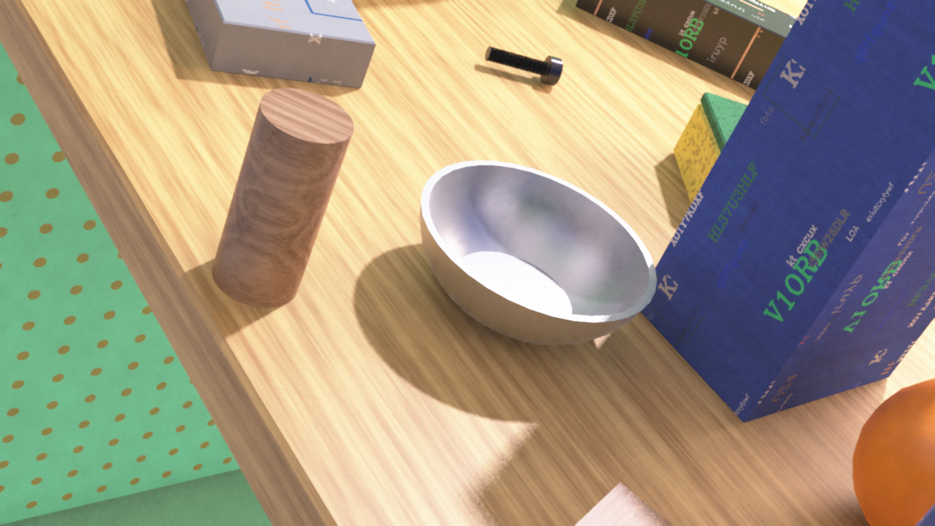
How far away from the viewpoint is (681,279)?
46.1 centimetres

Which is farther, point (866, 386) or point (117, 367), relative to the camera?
point (117, 367)

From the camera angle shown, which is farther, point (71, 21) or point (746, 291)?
point (71, 21)

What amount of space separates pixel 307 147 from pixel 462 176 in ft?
0.355

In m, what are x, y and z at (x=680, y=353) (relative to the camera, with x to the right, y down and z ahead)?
(0.085, 0.036, 0.466)

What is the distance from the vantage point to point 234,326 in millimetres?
388

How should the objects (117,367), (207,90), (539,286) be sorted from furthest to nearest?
1. (117,367)
2. (207,90)
3. (539,286)

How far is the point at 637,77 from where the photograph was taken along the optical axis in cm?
67.3

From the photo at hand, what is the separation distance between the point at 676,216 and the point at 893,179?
0.177m

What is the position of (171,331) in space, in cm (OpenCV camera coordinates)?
(-10.4, 2.4, 41.0)

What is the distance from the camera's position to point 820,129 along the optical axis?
0.405 m

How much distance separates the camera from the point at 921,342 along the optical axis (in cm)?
54.5

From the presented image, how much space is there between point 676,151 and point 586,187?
0.259ft

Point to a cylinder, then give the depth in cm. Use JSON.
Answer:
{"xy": [281, 196], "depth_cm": 37.3}

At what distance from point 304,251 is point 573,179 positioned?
7.58 inches

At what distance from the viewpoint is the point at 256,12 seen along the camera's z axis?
514 mm

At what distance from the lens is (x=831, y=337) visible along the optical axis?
0.436 metres

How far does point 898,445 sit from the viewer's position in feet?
1.286
